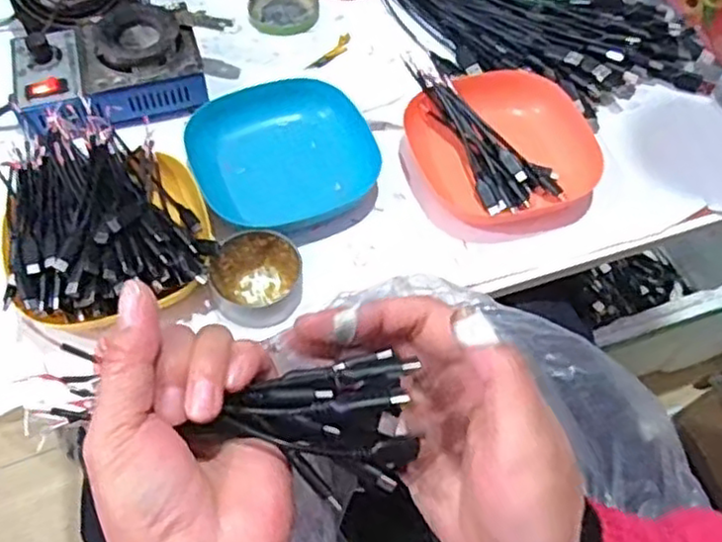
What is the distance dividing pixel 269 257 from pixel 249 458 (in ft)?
0.788

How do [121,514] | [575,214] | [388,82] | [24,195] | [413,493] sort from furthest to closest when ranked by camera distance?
1. [388,82]
2. [575,214]
3. [24,195]
4. [413,493]
5. [121,514]

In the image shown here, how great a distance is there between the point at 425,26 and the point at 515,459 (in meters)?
0.484

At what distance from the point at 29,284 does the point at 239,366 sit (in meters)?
0.227

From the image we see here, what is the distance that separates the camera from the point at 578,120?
551mm

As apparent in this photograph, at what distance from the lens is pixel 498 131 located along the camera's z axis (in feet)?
1.867

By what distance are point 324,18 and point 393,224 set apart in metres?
0.245

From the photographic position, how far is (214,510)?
0.256 m

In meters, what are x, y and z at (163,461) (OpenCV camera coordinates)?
(-0.072, 0.069, 0.255)

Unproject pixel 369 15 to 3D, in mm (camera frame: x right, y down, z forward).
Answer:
(8, -242, 656)

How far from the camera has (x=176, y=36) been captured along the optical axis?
1.834ft

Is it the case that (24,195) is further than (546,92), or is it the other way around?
(546,92)

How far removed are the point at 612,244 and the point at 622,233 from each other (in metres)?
0.013

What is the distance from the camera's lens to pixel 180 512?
0.250 metres

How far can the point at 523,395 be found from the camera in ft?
0.895

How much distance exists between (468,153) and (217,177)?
0.197 m

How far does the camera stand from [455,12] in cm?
64.8

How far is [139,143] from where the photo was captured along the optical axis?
1.708 feet

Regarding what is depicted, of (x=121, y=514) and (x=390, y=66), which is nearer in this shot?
(x=121, y=514)

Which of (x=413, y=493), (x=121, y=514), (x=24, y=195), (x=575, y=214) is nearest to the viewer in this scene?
(x=121, y=514)

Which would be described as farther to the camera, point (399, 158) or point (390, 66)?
point (390, 66)

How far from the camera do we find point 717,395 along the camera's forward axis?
25.52 inches

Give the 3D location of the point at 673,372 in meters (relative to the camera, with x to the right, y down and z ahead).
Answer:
(0.420, 0.136, 0.971)
